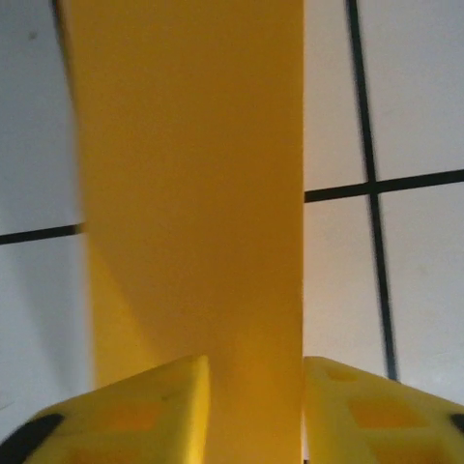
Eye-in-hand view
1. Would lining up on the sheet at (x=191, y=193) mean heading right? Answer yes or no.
no
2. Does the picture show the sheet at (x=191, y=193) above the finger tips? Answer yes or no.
yes
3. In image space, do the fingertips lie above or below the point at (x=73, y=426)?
above
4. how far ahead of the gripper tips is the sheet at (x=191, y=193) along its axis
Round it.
2 in
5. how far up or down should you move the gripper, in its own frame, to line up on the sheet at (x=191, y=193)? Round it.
up: 1 in
